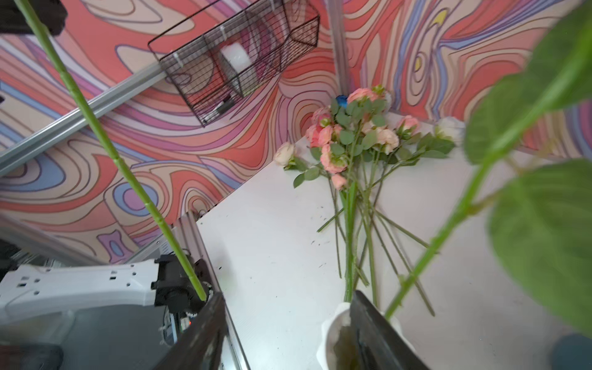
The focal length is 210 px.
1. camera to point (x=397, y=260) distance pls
around 41.1 cm
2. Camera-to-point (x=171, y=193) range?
around 64.7 cm
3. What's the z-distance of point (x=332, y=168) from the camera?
around 54.1 cm
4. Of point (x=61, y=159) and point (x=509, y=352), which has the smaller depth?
point (x=509, y=352)
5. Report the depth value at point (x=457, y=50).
around 49.4 cm
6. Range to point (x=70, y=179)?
around 50.1 cm
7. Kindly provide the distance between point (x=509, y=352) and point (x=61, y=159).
around 89.4 cm
